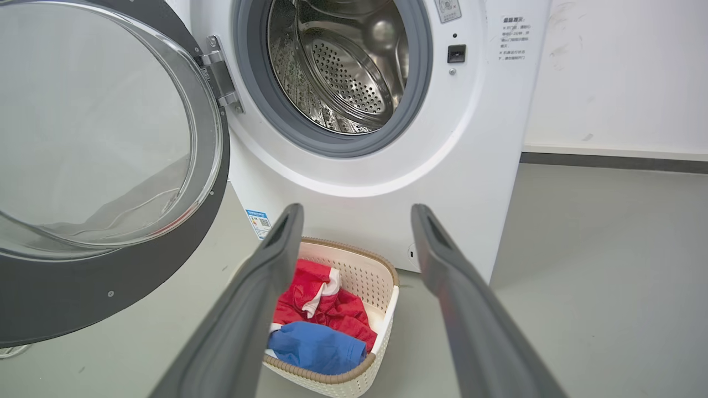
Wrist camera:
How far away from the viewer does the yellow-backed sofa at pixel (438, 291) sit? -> yellow-backed sofa not visible
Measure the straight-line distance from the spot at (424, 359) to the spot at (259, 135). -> 553 millimeters
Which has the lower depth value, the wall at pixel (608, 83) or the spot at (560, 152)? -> the wall at pixel (608, 83)
